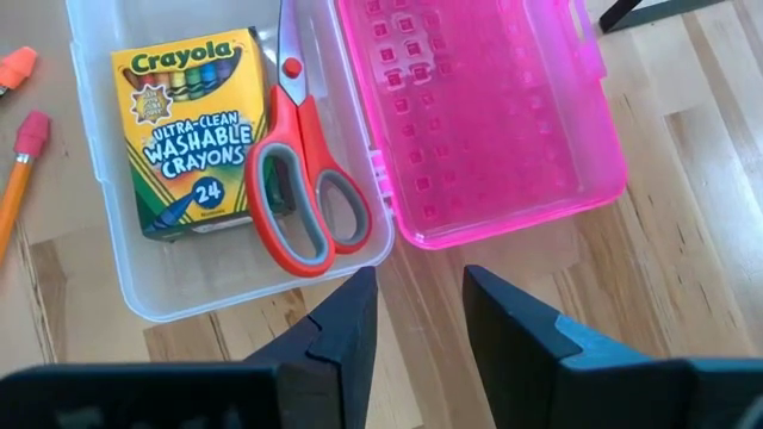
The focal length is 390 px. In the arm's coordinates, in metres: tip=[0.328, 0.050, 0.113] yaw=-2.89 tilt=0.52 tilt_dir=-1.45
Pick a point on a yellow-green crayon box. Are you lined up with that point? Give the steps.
Yellow-green crayon box: pixel (188, 81)
Spot straight below the gripper: (390, 278)
Error right in the image ≈ -0.108 m
Error up in the image ≈ 0.100 m
Image right, in the arm's axes = (cos(yaw), sin(yaw)) = (cos(-2.89), sin(-2.89)) = (-0.969, -0.249)
Image up, in the arm's axes = (-sin(yaw), cos(yaw)) = (0.249, -0.969)
Move = error right · image right + error up · image up = -0.108 · (-0.969, -0.249) + 0.100 · (0.249, -0.969) = (0.130, -0.070) m
Target = tip + move = (0.328, 0.050) + (0.130, -0.070) = (0.458, -0.020) m
Length of the move = √(0.130² + (-0.070)²) = 0.148 m
Lined up (within 0.02 m)? 0.148 ≥ 0.02, so no
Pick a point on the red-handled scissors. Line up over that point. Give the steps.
Red-handled scissors: pixel (292, 143)
Spot straight below the gripper: (390, 278)
Error right in the image ≈ -0.054 m
Error up in the image ≈ 0.068 m
Image right, in the arm's axes = (cos(yaw), sin(yaw)) = (cos(-2.89), sin(-2.89)) = (-0.969, -0.249)
Image up, in the arm's axes = (-sin(yaw), cos(yaw)) = (0.249, -0.969)
Move = error right · image right + error up · image up = -0.054 · (-0.969, -0.249) + 0.068 · (0.249, -0.969) = (0.069, -0.052) m
Target = tip + move = (0.328, 0.050) + (0.069, -0.052) = (0.397, -0.002) m
Length of the move = √(0.069² + (-0.052)²) = 0.086 m
Already lined up (within 0.02 m)? 0.086 ≥ 0.02, so no
